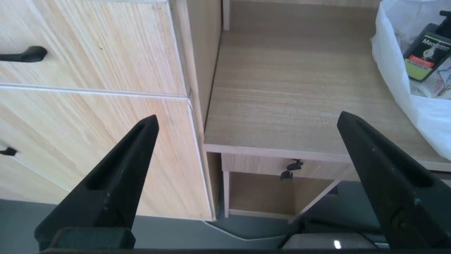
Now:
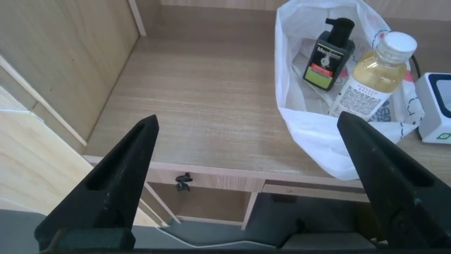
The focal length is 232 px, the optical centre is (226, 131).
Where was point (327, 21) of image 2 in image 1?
[440, 13]
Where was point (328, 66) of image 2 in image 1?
[431, 58]
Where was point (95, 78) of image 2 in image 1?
[208, 69]
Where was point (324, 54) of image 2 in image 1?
[429, 46]
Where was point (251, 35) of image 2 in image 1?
[330, 30]
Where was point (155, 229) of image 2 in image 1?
[202, 223]
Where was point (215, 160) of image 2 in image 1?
[335, 147]
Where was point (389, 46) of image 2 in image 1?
out of view
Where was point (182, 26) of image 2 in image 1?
[260, 21]
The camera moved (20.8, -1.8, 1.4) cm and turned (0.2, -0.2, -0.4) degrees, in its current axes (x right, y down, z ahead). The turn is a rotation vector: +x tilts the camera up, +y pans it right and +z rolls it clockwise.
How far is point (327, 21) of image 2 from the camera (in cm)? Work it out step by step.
In image 1: (440, 13)
Lens distortion: small
Corrected for the turn = (440, 13) rotated by (-0.2, 0.2, 0.4) degrees = (442, 15)
Shift in x = 442 - 327 = 115 px
Pixels from centre = 442 - 226 = 216 px
Depth = (focal length * move right - pixels from centre * move ahead) / shift = (232 * 20.8 - 216 * 1.4) / 115 = (4825.6 - 302.4) / 115 = 4523.2 / 115 = 39.3 cm
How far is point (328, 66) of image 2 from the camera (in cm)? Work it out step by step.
In image 1: (431, 58)
Lens distortion: small
Corrected for the turn = (431, 58) rotated by (-0.2, 0.2, 0.4) degrees = (433, 60)
Shift in x = 433 - 328 = 105 px
Pixels from centre = 433 - 226 = 207 px
Depth = (focal length * move right - pixels from centre * move ahead) / shift = (232 * 20.8 - 207 * 1.4) / 105 = (4825.6 - 289.8) / 105 = 4535.8 / 105 = 43.2 cm
